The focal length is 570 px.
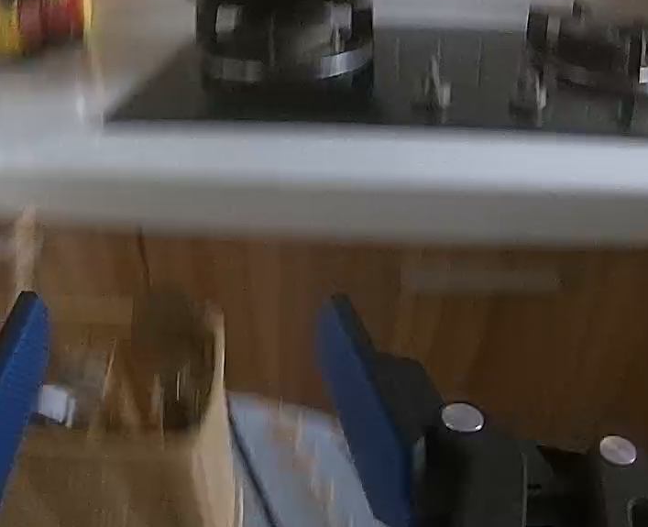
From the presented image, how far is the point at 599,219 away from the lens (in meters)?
0.421

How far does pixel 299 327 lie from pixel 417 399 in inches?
17.11

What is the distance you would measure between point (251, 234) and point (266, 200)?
4.1cm

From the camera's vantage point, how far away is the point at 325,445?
0.350m

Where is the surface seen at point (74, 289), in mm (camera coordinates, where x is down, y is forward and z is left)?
(30, 522, 244)

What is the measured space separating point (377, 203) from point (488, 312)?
161mm

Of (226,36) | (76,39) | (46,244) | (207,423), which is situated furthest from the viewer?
(76,39)

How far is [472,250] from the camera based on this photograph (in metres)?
0.456

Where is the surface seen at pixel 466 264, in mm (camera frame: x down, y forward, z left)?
(3, 465, -120)

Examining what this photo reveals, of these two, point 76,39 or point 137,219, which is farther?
point 76,39

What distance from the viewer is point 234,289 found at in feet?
1.643

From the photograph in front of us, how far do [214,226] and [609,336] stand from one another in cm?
39.8

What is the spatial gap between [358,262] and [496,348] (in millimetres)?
173

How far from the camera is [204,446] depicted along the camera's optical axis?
197 millimetres

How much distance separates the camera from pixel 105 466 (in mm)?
194

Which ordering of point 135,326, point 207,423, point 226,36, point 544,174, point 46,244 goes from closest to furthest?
point 207,423, point 135,326, point 544,174, point 46,244, point 226,36

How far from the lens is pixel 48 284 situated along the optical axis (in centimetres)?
52.0

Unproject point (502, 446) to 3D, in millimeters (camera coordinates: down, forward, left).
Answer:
(28, 81, -28)

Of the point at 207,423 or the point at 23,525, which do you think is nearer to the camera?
the point at 207,423

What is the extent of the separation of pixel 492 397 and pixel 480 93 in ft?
1.021

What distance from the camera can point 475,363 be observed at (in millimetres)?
539

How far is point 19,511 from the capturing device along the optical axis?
225mm

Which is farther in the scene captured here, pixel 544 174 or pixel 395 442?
pixel 544 174
